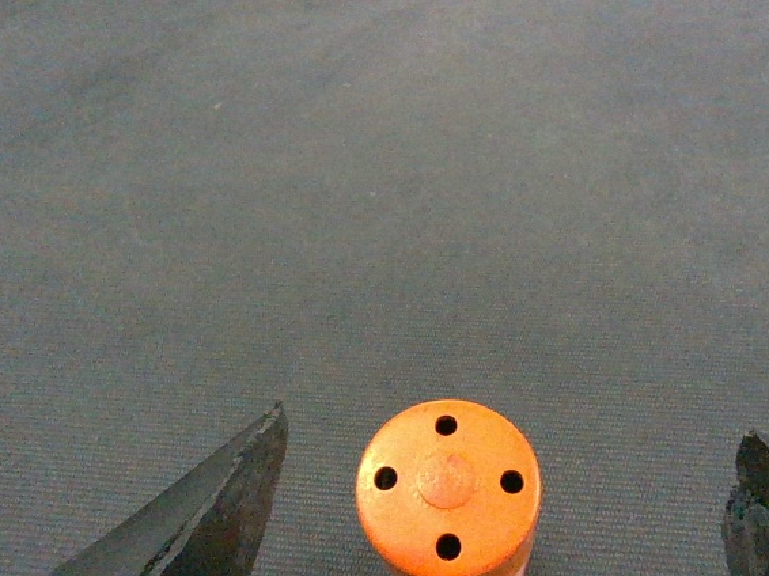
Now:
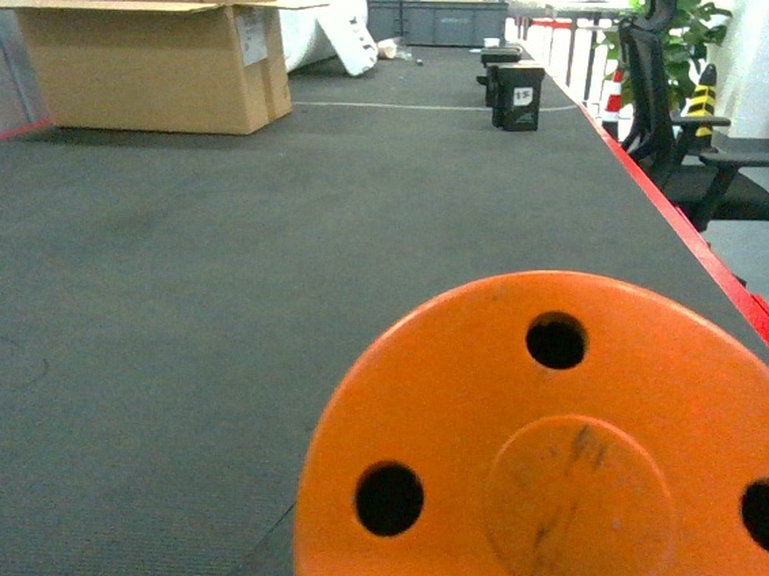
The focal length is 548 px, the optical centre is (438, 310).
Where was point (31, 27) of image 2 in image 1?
out of view
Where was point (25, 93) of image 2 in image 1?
out of view
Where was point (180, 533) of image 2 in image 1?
out of view
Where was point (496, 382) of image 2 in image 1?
moved
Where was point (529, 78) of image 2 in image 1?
out of view
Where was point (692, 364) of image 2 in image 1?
moved
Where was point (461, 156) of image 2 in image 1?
out of view
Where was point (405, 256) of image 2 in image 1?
[545, 118]
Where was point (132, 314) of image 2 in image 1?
[105, 262]
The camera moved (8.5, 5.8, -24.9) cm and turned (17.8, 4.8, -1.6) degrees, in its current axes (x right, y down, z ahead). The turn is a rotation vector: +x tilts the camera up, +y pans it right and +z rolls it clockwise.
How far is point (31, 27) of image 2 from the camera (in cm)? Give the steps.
In image 1: out of view, so can't triangulate
Depth by eye ≈ 109.3 cm
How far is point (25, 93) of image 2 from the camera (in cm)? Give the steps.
In image 1: out of view, so can't triangulate
Depth by eye ≈ 123.5 cm
